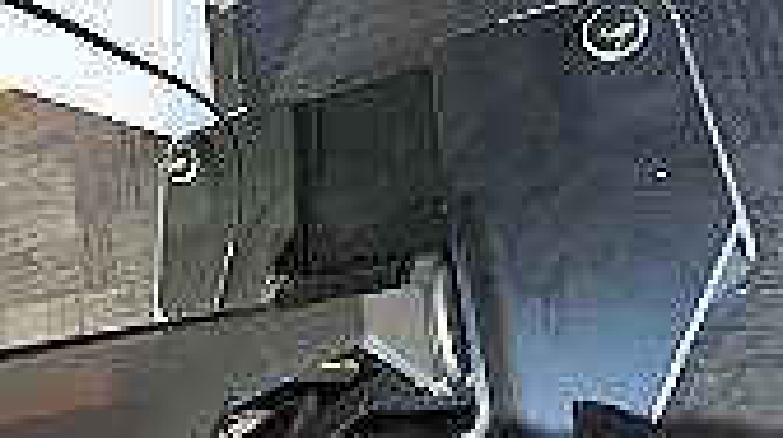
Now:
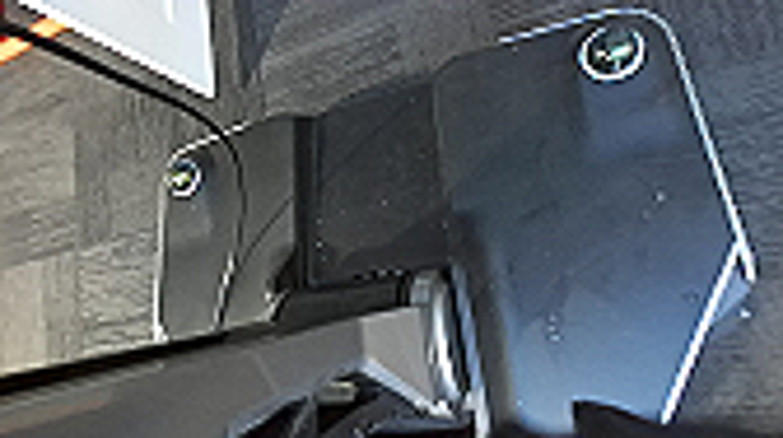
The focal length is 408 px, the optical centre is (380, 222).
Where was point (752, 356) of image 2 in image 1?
[751, 332]
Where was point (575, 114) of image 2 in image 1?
[576, 94]
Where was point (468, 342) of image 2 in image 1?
[468, 322]
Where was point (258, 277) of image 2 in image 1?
[258, 262]
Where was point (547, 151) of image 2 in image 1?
[548, 132]
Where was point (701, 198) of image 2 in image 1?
[702, 176]
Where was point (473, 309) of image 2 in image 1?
[473, 290]
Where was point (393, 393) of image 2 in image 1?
[394, 370]
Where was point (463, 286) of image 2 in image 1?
[463, 267]
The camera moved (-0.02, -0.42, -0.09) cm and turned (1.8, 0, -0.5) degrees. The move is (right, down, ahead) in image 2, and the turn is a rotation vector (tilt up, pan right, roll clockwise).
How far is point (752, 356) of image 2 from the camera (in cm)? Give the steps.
Same point in image 1: (751, 332)
Lens distortion: small
With the camera's turn undone = (751, 332) rotated by (-1.8, 0, 0.5) degrees = (753, 349)
Disparity in y = 349 − 356 = -7 px, too small to triangulate
Depth ≈ 38.9 cm
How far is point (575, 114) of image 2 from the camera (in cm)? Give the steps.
Same point in image 1: (576, 94)
Lens distortion: small
With the camera's turn undone = (576, 94) rotated by (-1.8, 0, 0.5) degrees = (575, 110)
Disparity in y = 110 − 114 = -4 px, too small to triangulate
Depth ≈ 40.2 cm
